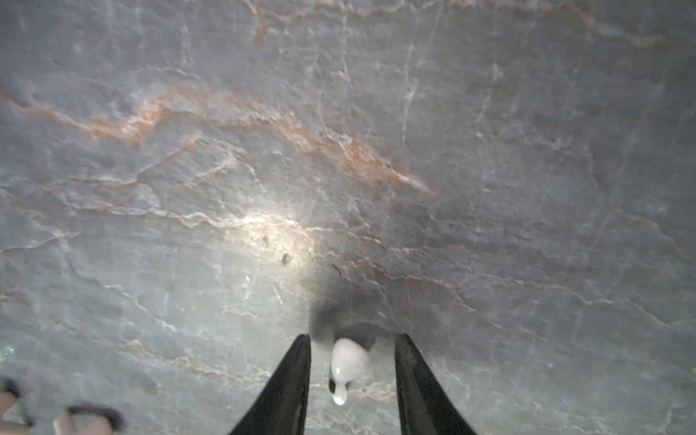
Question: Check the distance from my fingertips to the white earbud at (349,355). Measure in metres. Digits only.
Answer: 0.003

